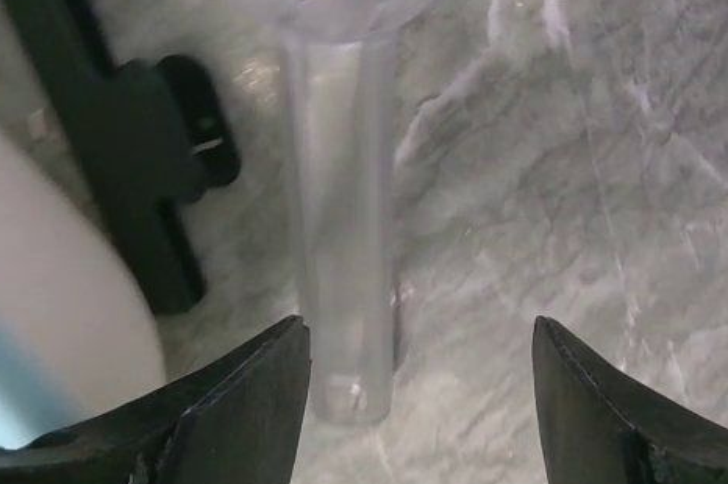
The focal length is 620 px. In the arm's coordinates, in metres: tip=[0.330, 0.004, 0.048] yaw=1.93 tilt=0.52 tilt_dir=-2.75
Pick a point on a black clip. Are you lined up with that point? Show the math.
Black clip: at (146, 128)
Going straight down, the gripper lands at: (427, 271)
Error right in the image ~ -0.069 m
Error up in the image ~ 0.046 m
Image right, in the arm's axes = (cos(yaw), sin(yaw)) = (cos(1.93), sin(1.93)) = (-0.352, 0.936)
Image up, in the arm's axes = (-sin(yaw), cos(yaw)) = (-0.936, -0.352)
Move = error right * image right + error up * image up = -0.069 * (-0.352, 0.936) + 0.046 * (-0.936, -0.352) = (-0.019, -0.081) m
New position = tip + move = (0.330, 0.004) + (-0.019, -0.081) = (0.311, -0.077) m
Length of the move = sqrt((-0.019)**2 + (-0.081)**2) = 0.083 m
Lined up (within 0.02 m)? 0.083 >= 0.02, so no
